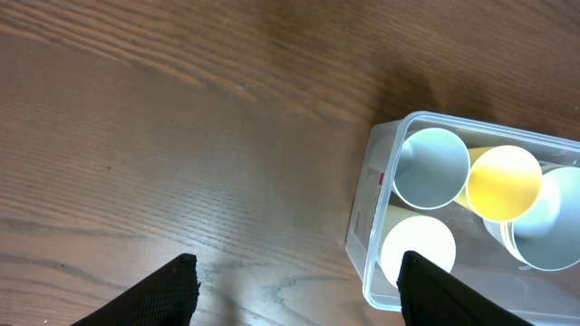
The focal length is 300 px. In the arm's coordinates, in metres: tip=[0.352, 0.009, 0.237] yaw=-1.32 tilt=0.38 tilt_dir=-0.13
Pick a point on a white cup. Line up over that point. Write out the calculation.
White cup: pixel (431, 173)
Going straight down, the gripper lands at: (260, 169)
Offset right in the image ≈ 0.180 m
Offset up in the image ≈ 0.001 m
Image right, in the arm's axes = (cos(yaw), sin(yaw)) = (cos(-1.32), sin(-1.32)) = (0.248, -0.969)
Image up, in the arm's axes = (-sin(yaw), cos(yaw)) = (0.969, 0.248)
Move = offset right × image right + offset up × image up = 0.180 × (0.248, -0.969) + 0.001 × (0.969, 0.248) = (0.046, -0.174) m
Target = tip + move = (0.352, 0.009) + (0.046, -0.174) = (0.398, -0.165) m
Length of the move = √(0.046² + (-0.174)²) = 0.180 m
Already lined up (within 0.02 m)? 0.180 ≥ 0.02, so no
